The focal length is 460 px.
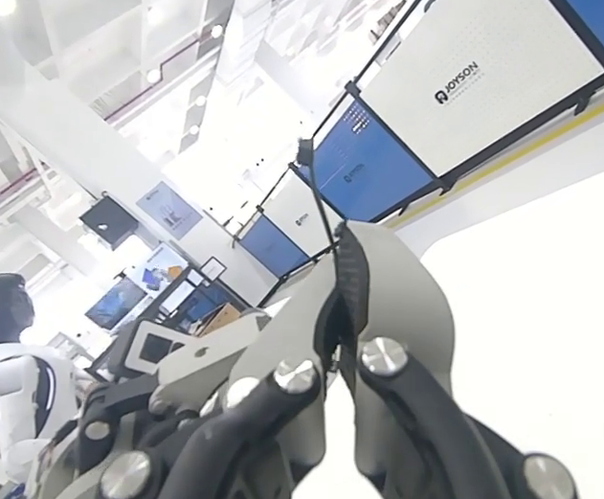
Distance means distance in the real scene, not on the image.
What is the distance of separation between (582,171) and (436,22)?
121.8 centimetres

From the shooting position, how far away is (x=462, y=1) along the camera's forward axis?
2.248 metres

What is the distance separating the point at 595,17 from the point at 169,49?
255.29 inches

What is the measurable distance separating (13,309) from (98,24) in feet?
18.454

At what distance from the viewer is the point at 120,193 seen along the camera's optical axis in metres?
4.813

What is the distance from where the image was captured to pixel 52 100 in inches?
187.36

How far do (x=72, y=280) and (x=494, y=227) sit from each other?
8200mm

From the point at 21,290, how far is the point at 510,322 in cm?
173.6

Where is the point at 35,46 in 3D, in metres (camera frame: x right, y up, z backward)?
(-3.135, 2.455, -5.676)

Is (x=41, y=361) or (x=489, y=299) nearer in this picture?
(x=489, y=299)

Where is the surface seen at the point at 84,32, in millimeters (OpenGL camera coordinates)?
(-2696, 2790, -5954)

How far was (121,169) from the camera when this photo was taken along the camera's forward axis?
4872mm

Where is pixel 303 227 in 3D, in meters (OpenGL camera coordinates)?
(0.110, 0.237, -4.680)

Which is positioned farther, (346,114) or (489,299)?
(346,114)

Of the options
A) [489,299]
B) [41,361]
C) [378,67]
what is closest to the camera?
[489,299]

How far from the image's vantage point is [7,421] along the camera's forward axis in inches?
52.96

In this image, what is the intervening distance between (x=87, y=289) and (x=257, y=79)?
14.893 feet

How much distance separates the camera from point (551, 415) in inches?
11.03

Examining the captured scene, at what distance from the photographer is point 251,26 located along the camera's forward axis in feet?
23.570

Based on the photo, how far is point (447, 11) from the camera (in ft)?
7.639

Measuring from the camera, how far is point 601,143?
72.35 inches

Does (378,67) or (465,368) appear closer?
(465,368)

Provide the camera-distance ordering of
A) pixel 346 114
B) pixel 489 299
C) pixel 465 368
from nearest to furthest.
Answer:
pixel 465 368
pixel 489 299
pixel 346 114
